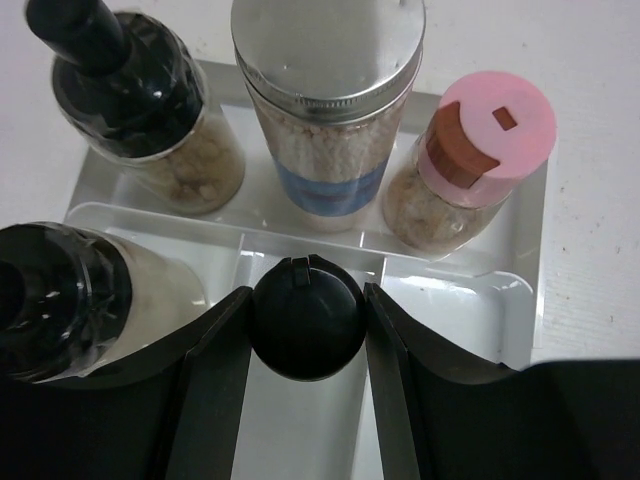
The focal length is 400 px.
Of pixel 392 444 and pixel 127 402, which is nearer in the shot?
pixel 127 402

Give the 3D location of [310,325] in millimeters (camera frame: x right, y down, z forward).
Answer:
(-4, 27, 127)

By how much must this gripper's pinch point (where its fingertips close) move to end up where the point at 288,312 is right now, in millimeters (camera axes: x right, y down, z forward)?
(-6, 3, -21)

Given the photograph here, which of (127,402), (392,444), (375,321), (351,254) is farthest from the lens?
(351,254)

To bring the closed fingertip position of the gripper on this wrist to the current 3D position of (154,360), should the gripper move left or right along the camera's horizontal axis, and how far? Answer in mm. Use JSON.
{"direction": "left", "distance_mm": 29}

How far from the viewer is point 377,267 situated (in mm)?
231

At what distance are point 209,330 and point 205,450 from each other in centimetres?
2.7

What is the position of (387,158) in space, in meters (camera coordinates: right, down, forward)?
(0.029, -0.037, 0.173)

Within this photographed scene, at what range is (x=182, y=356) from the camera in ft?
0.269

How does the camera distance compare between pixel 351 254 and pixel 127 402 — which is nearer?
pixel 127 402

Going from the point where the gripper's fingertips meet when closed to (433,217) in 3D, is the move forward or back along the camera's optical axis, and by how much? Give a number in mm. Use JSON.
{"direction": "forward", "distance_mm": 48}

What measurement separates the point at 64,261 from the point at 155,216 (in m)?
0.093

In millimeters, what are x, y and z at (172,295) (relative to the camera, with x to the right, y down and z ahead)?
(-75, 26, 197)

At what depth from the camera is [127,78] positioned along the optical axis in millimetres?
150

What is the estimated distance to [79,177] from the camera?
22.5 cm

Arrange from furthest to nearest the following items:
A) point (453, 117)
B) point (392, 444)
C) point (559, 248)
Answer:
point (559, 248) → point (453, 117) → point (392, 444)

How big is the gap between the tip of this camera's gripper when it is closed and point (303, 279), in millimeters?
21

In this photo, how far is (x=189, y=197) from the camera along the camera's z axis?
0.229 metres

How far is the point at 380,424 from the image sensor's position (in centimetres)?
11.0

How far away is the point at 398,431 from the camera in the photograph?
82 millimetres

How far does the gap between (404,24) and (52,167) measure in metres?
0.265

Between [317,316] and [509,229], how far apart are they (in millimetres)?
172

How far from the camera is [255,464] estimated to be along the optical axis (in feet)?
0.730

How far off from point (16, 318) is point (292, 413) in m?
0.152

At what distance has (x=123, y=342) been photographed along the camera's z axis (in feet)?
0.511

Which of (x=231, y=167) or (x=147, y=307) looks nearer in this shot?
(x=147, y=307)

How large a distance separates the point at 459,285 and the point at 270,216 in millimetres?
126
